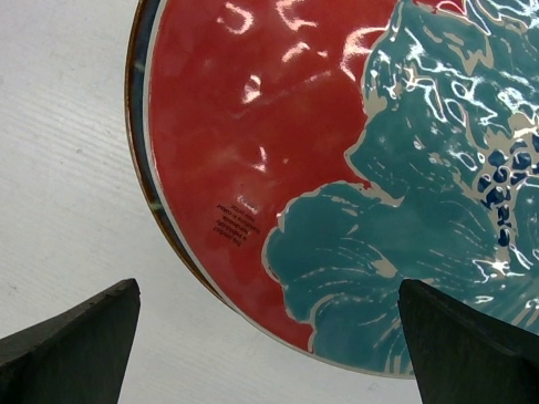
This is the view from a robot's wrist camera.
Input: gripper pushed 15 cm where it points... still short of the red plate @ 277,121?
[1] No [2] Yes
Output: [1]
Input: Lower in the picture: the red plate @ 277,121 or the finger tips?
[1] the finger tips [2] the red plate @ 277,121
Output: [1]
